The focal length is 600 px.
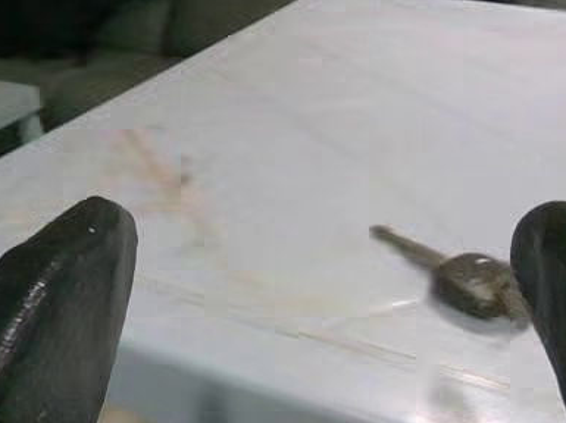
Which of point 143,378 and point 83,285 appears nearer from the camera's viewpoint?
point 83,285

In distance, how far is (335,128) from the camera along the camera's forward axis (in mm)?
405

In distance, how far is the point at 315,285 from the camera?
9.81 inches

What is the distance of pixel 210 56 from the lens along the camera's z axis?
55.4cm

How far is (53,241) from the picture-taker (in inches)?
3.18

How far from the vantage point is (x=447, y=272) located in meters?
0.25

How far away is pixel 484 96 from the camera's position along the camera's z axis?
0.48m

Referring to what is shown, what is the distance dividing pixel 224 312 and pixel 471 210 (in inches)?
5.75

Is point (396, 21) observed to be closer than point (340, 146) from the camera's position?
No

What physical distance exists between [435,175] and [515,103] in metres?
0.17

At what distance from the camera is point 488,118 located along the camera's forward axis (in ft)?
1.42

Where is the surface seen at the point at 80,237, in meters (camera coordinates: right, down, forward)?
(-0.028, 0.003, 0.082)

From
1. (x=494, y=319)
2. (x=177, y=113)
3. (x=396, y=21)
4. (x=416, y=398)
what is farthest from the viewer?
(x=396, y=21)

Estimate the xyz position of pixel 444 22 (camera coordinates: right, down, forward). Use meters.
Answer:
(0.202, -0.238, 0.750)

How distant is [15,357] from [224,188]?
0.850 feet

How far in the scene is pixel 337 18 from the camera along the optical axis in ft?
2.43

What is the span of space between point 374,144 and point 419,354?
0.19 metres

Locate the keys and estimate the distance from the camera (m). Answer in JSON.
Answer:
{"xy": [471, 281], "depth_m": 0.240}
